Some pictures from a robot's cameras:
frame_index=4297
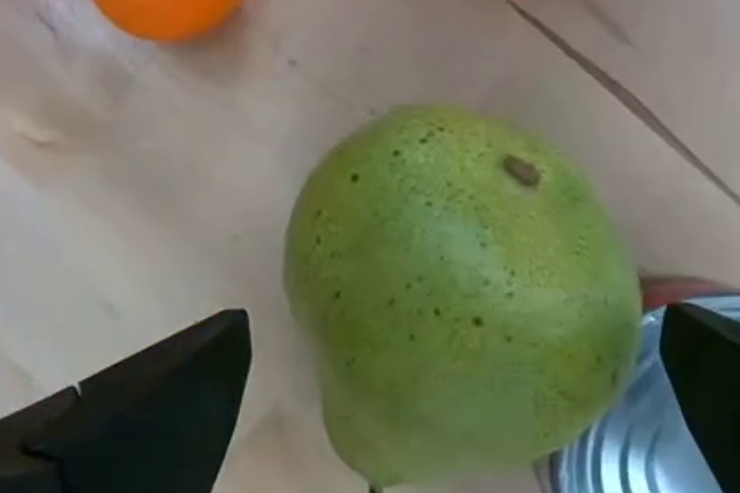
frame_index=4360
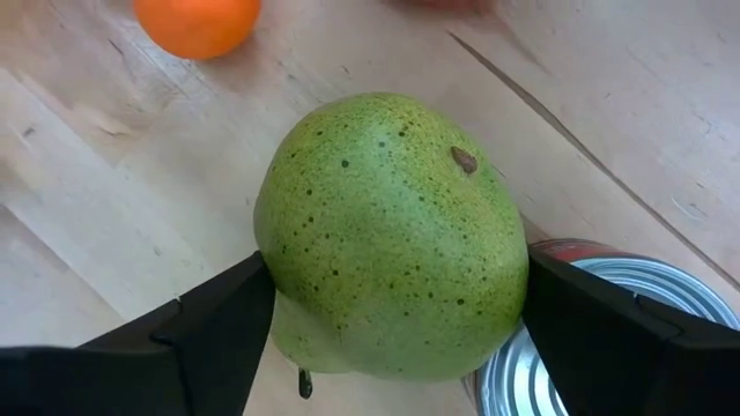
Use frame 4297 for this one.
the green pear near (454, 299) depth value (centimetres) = 10.2
